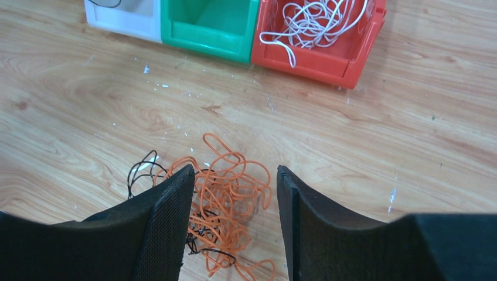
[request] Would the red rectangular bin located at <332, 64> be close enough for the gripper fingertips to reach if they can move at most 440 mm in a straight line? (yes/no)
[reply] yes
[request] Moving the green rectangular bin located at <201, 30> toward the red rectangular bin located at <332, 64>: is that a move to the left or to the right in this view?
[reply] right
